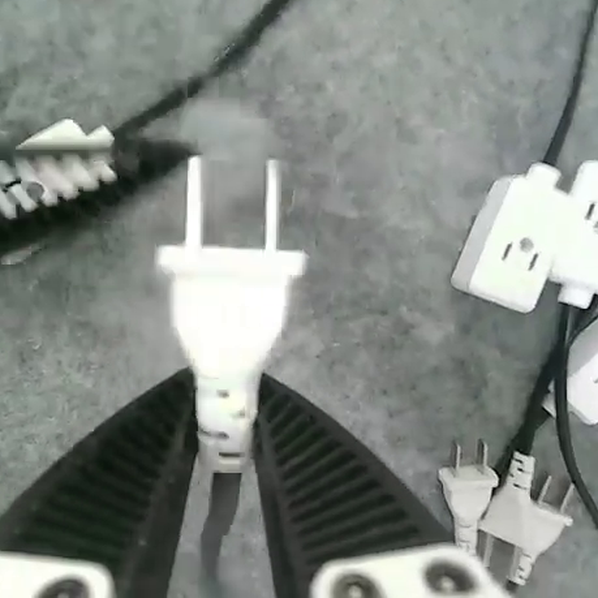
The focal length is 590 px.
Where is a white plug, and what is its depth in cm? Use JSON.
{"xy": [467, 484], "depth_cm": 25.1}
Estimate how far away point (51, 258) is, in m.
0.220
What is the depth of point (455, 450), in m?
0.259
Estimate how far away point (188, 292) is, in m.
0.100
